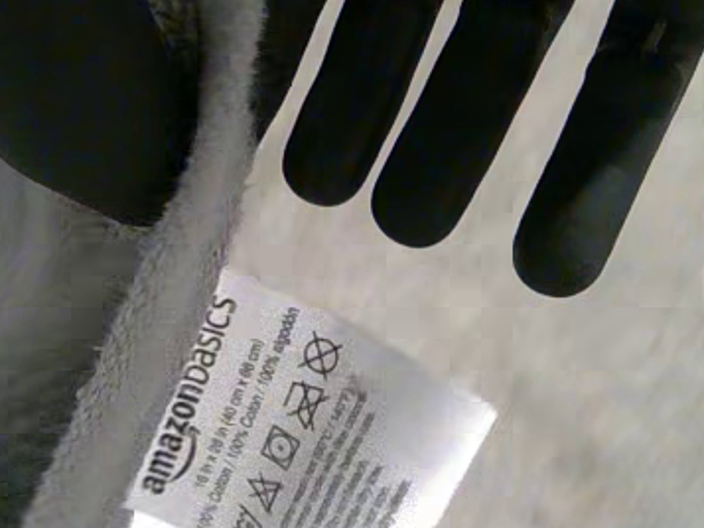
farther target (the surface at (620, 381), the surface at (352, 213)) - The surface at (352, 213)
farther target (the surface at (641, 381), the surface at (294, 239)) - The surface at (294, 239)
farther target (the surface at (375, 83), the surface at (490, 442)) - The surface at (490, 442)
spatial distance the surface at (493, 497) to the surface at (375, 83) - 0.559 m
depth at the surface at (493, 497) - 0.634 m
